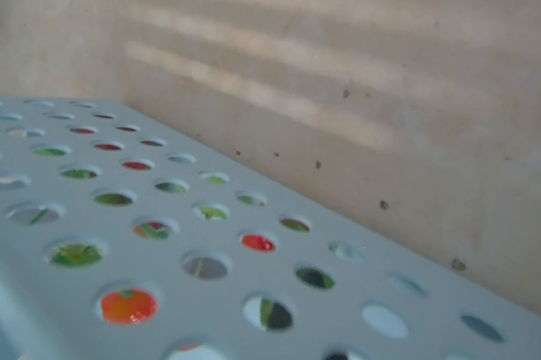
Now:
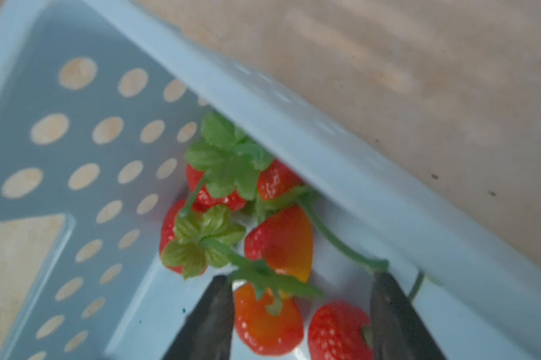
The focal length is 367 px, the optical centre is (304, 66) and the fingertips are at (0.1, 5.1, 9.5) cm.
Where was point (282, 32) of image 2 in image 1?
[127, 65]
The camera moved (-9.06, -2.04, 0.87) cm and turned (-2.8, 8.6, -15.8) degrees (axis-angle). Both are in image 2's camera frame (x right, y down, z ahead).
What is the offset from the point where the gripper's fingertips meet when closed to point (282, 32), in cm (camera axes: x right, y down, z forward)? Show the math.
Match in image 1: (127, 65)
Lens distortion: small
Without the rotation = (127, 65) rotated by (2.8, -8.6, 15.8) degrees = (63, -14)
Parallax in x = 63 - 282 = -219 px
Pixels from centre = 63 - 304 = -241 px
Depth = (focal length × move right - pixels from centre × move ahead) / parallax = (367 × (-9.06) - (-241) × 0.87) / (-219) = (-3325.02 - (-209.67)) / (-219) = -3115.35 / (-219) = 14.2 cm
Right of the camera = (x - centre x) × depth / focal length = (282 - 304) × 14.2 / 367 = -0.9 cm
Down from the camera = (y - centre y) × depth / focal length = (32 - 66) × 14.2 / 367 = -1.3 cm
From the fingertips = (right, down, depth) - fingertips = (-0.9, -1.3, 14.2) - (0.1, 5.1, 9.5) = (-1.0, -6.4, 4.7) cm
If I closed now, would that point be between the fingertips? no
